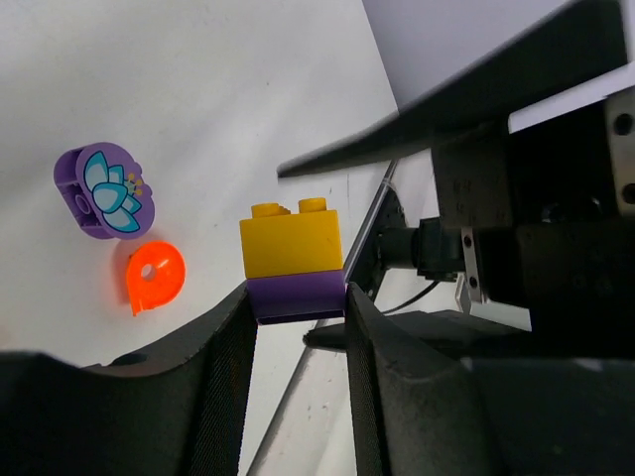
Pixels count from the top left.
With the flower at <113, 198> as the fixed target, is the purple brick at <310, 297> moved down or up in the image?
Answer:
up
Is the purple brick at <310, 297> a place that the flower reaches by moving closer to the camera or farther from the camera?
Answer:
closer
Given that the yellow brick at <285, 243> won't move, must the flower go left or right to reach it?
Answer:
right
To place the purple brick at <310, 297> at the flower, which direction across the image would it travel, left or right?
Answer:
left
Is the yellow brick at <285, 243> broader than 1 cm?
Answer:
yes
